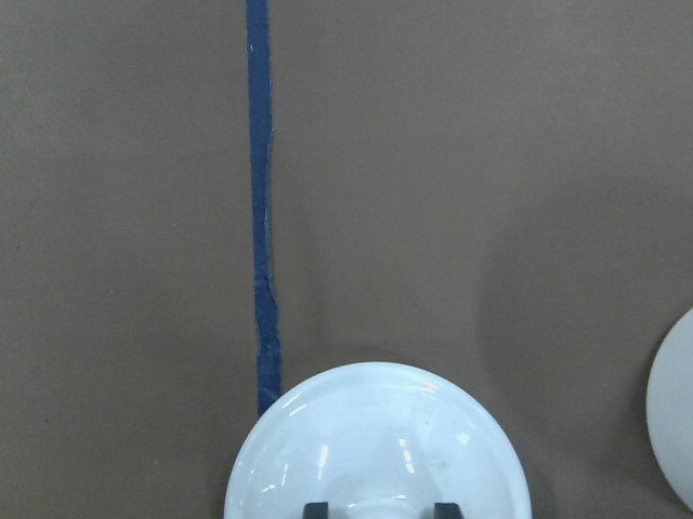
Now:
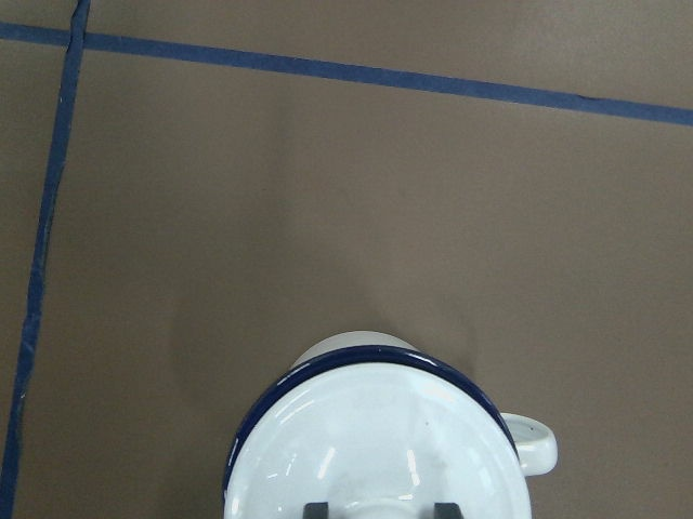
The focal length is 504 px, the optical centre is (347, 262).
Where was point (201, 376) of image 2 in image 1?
[524, 393]
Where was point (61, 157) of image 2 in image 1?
[266, 124]
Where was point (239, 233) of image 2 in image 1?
[531, 182]
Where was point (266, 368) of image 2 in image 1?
[613, 363]
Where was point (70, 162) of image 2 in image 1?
[281, 129]
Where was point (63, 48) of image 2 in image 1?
out of view
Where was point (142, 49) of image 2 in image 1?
out of view
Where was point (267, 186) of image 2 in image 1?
[555, 113]
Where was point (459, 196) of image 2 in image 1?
out of view
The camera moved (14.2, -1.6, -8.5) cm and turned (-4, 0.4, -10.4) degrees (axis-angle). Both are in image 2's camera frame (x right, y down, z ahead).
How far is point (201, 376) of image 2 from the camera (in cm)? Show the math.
In image 1: (524, 393)
Lens distortion: small
Corrected for the turn = (524, 393) rotated by (4, -0.4, 10.4) degrees = (494, 385)
Parallax in x = 494 - 201 = 293 px
Pixels from centre = 494 - 347 = 147 px
Depth = (focal length * move right - pixels from centre * move ahead) / parallax = (504 * 14.2 - 147 * (-8.5)) / 293 = (7156.8 - (-1249.5)) / 293 = 8406.3 / 293 = 28.7 cm
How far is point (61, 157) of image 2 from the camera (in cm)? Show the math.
In image 1: (266, 124)
Lens distortion: small
Corrected for the turn = (266, 124) rotated by (4, -0.4, 10.4) degrees = (291, 72)
Parallax in x = 291 - 61 = 230 px
Pixels from centre = 291 - 347 = -56 px
Depth = (focal length * move right - pixels from centre * move ahead) / parallax = (504 * 14.2 - (-56) * (-8.5)) / 230 = (7156.8 - 476) / 230 = 6680.8 / 230 = 29.0 cm
